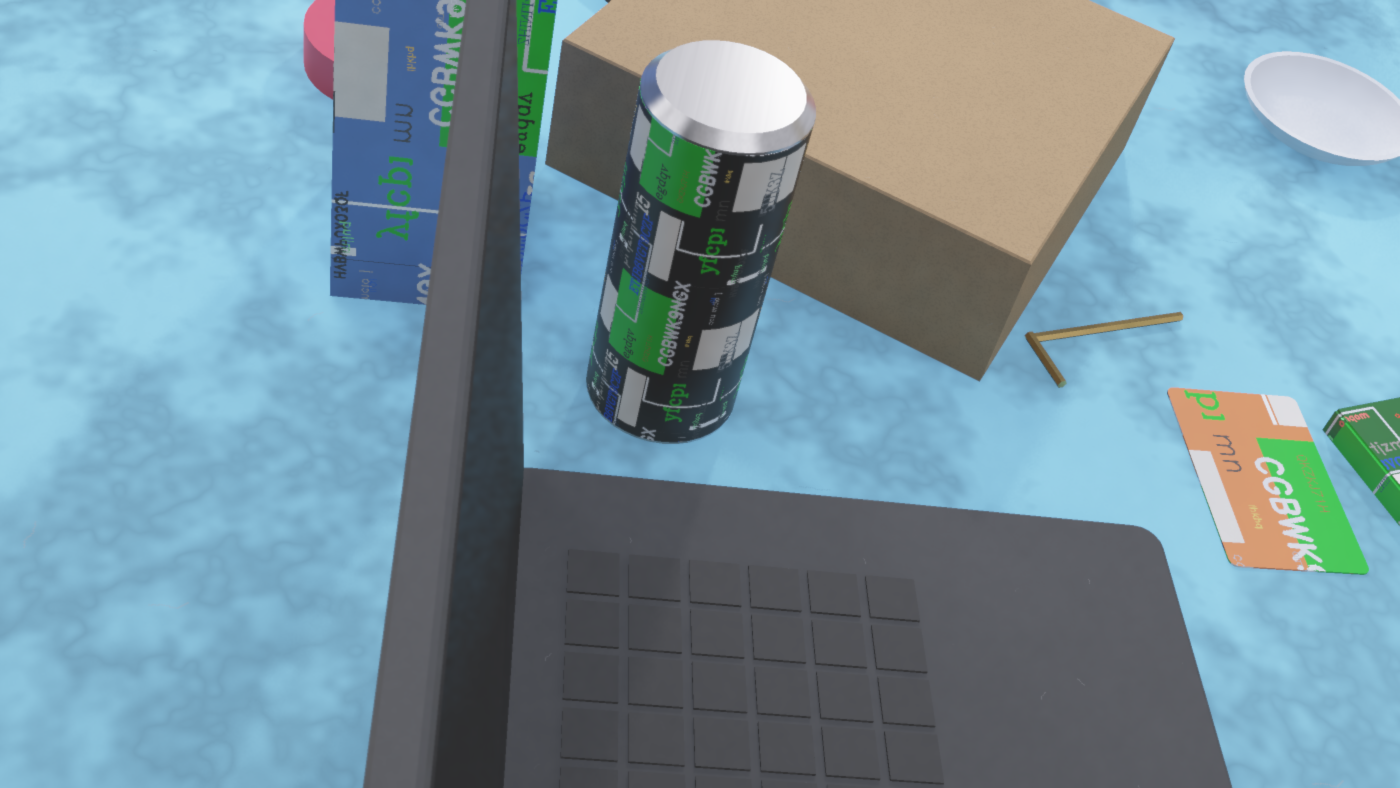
Operator: Find the distance between the card near (x=1265, y=483) and the box near (x=900, y=142).
Robot: Approx. 18.4 centimetres
Operator: Which is closer to where the photo was taken from, the bowl near (x=1324, y=108) or the can near (x=695, y=236)?
Robot: The can
Operator: Range to the box near (x=900, y=142)?
Robot: Approx. 59.1 centimetres
Operator: Give me the depth of pixel (x=985, y=506).
Robot: Approx. 55.6 centimetres
